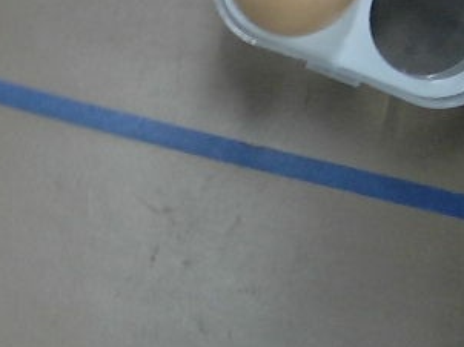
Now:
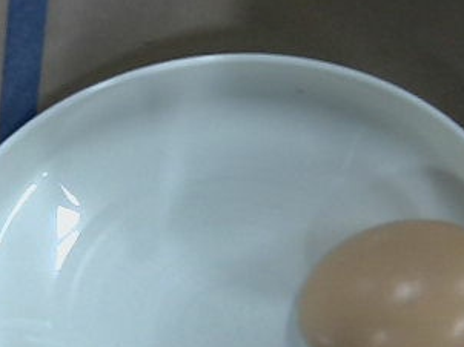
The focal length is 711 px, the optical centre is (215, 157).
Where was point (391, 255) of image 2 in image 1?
out of view
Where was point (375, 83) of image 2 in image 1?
out of view
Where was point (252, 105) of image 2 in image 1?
out of view
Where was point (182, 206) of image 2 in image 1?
out of view
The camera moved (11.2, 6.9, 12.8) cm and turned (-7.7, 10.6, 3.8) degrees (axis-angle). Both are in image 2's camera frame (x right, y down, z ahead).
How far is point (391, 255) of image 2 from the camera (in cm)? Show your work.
In image 1: out of view, so can't triangulate
Depth by eye ≈ 21.0 cm
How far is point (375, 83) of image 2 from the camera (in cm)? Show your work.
In image 1: out of view, so can't triangulate
Depth by eye ≈ 18.5 cm
